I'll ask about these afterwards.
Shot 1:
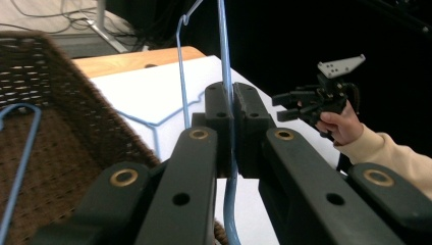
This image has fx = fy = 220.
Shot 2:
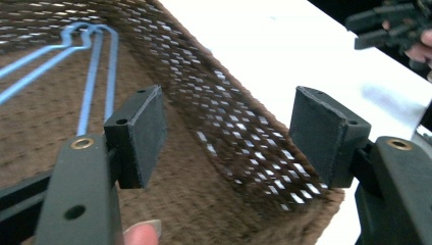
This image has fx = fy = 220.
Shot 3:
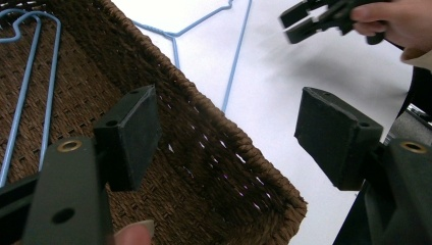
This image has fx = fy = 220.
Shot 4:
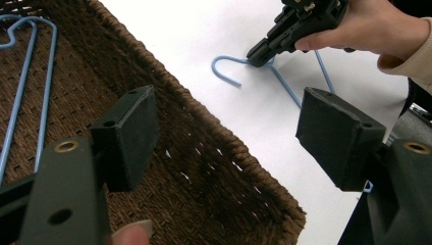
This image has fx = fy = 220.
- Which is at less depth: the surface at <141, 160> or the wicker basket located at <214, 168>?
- the surface at <141, 160>
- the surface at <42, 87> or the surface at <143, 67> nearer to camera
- the surface at <143, 67>
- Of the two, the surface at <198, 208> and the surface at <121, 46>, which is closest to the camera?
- the surface at <121, 46>
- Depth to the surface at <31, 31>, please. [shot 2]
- ~28.5 centimetres
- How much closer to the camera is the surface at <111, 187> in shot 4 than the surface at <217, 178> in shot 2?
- 16.6 centimetres
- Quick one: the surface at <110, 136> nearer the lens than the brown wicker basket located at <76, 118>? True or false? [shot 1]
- true
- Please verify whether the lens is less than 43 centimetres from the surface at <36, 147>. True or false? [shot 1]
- true
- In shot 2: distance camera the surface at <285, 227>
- ~16.0 centimetres
